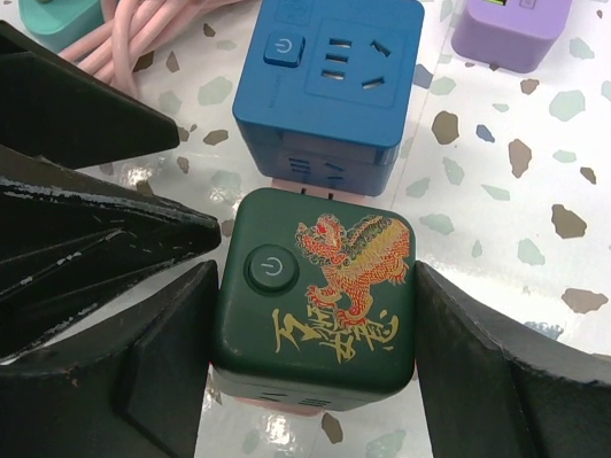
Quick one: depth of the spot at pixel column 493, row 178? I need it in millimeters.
230
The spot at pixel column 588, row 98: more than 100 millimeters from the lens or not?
yep
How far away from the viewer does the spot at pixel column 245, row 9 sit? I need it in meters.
0.262
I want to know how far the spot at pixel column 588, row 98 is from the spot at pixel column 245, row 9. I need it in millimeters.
198
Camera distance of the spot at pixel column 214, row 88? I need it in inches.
10.0
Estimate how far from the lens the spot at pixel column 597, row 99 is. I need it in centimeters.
23.4
